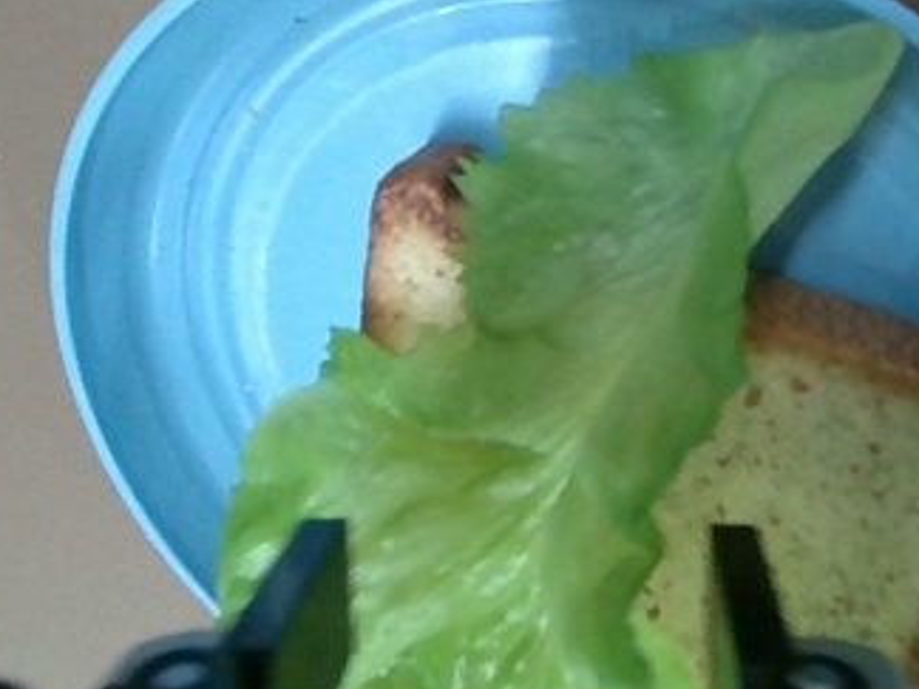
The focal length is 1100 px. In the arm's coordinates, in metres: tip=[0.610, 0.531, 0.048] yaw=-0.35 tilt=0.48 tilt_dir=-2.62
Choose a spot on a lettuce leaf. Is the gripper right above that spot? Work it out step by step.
Lettuce leaf: at (546, 406)
Going straight down, the gripper lands at: (533, 582)
Error right in the image ≈ 0.001 m
Error up in the image ≈ 0.029 m
Image right, in the arm's axes = (cos(yaw), sin(yaw)) = (cos(-0.35), sin(-0.35)) = (0.939, -0.343)
Image up, in the arm's axes = (-sin(yaw), cos(yaw)) = (0.343, 0.939)
Move = error right · image right + error up · image up = 0.001 · (0.939, -0.343) + 0.029 · (0.343, 0.939) = (0.011, 0.027) m
Target = tip + move = (0.610, 0.531) + (0.011, 0.027) = (0.621, 0.558) m
Distance to move = √(0.011² + 0.027²) = 0.029 m
Lined up (within 0.02 m)? 0.029 ≥ 0.02, so no
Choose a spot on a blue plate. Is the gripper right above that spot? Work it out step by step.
Blue plate: at (205, 236)
Going straight down, the gripper lands at: (533, 582)
Error right in the image ≈ -0.085 m
Error up in the image ≈ 0.021 m
Image right, in the arm's axes = (cos(yaw), sin(yaw)) = (cos(-0.35), sin(-0.35)) = (0.939, -0.343)
Image up, in the arm's axes = (-sin(yaw), cos(yaw)) = (0.343, 0.939)
Move = error right · image right + error up · image up = -0.085 · (0.939, -0.343) + 0.021 · (0.343, 0.939) = (-0.073, 0.049) m
Target = tip + move = (0.610, 0.531) + (-0.073, 0.049) = (0.537, 0.580) m
Distance to move = √((-0.073)² + 0.049²) = 0.088 m
Lined up (within 0.02 m)? 0.088 ≥ 0.02, so no
